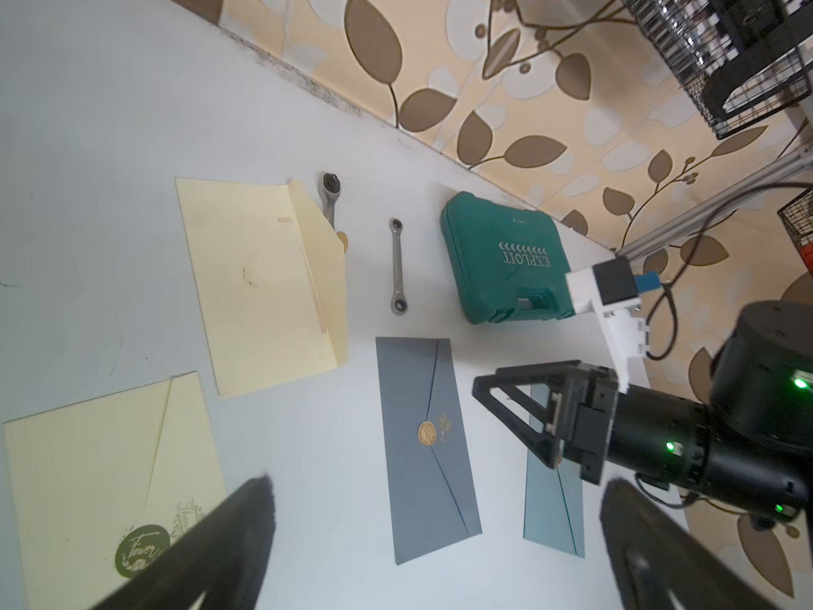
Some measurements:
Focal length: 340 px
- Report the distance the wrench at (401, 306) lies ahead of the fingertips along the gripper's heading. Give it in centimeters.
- Approximately 33.6 cm
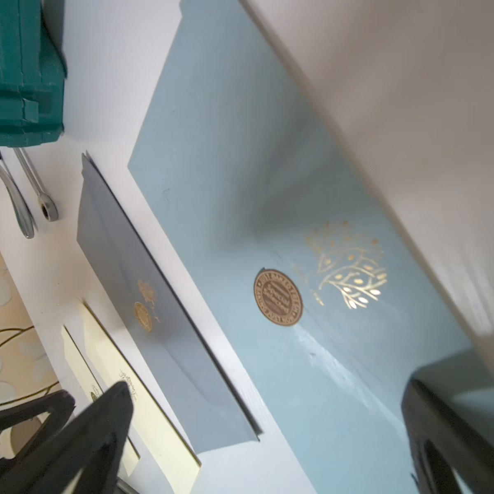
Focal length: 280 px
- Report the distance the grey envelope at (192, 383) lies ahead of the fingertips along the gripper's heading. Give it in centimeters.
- Approximately 8.0 cm
